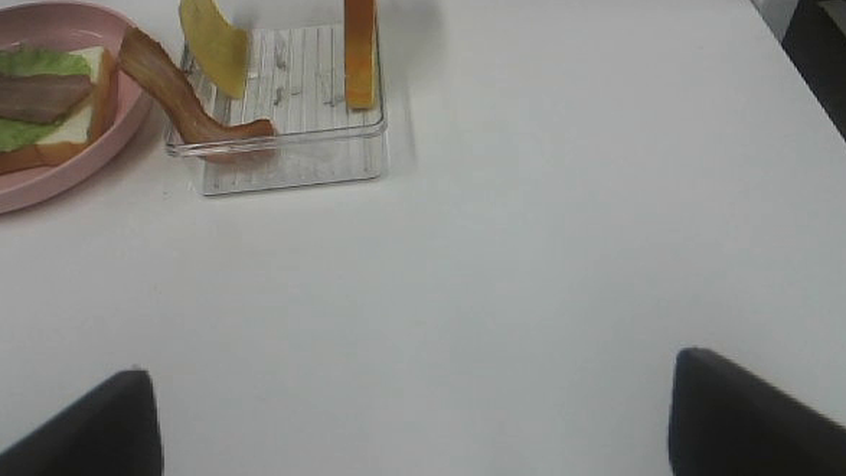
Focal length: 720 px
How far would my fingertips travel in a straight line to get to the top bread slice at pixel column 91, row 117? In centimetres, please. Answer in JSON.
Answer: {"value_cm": 43.5}
